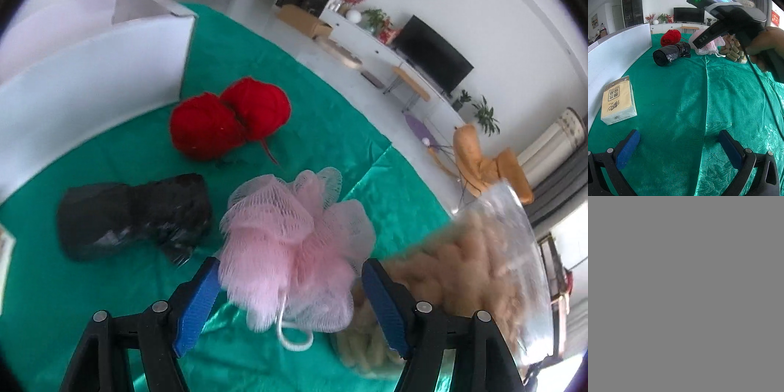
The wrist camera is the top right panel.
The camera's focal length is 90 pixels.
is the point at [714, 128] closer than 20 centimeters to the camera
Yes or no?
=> Yes
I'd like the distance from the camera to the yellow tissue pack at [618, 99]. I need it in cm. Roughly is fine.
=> 10 centimeters
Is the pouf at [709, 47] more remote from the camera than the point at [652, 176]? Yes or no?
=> Yes
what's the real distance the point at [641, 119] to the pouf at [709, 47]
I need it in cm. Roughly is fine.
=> 22 centimeters
